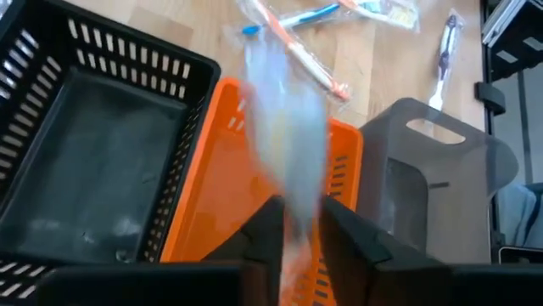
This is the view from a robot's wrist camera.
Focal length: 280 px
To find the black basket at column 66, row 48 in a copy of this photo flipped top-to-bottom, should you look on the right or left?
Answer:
left
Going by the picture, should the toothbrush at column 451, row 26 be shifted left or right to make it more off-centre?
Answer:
right
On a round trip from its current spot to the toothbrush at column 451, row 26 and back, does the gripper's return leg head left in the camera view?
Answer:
yes
